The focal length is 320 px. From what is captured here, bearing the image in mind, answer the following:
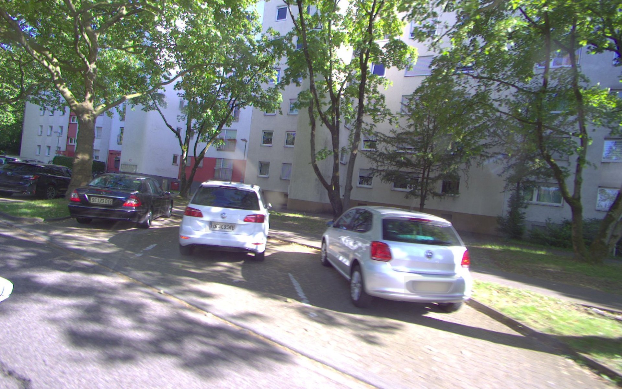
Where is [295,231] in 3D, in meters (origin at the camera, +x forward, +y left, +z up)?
(11.75, 0.63, -0.99)

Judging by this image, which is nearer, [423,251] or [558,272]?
[423,251]

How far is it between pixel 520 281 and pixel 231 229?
664 cm

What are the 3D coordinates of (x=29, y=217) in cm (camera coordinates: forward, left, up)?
(821, 726, -34)

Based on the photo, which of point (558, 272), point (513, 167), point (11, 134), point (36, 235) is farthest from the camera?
point (11, 134)

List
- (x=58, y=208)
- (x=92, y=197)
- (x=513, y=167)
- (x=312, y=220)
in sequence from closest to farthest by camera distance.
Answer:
(x=92, y=197)
(x=58, y=208)
(x=312, y=220)
(x=513, y=167)

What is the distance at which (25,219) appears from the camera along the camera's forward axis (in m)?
8.02

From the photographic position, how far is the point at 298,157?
74.8 feet

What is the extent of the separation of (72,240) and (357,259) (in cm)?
607

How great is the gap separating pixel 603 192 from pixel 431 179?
398 inches

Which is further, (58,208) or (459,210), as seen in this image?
(459,210)

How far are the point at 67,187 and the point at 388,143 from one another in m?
16.7

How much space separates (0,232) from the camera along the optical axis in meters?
6.71

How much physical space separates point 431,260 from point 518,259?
28.8 ft

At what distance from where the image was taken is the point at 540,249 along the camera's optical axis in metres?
14.9

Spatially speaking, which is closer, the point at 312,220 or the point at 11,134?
the point at 312,220

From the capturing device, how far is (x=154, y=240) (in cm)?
769

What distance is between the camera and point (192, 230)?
602cm

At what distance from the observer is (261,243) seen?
6286 millimetres

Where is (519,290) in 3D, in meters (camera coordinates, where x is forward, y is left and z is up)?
(6.42, -4.15, -1.69)

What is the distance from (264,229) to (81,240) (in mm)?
4012

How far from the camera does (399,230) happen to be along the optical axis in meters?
4.45

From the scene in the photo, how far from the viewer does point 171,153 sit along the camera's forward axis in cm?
3266
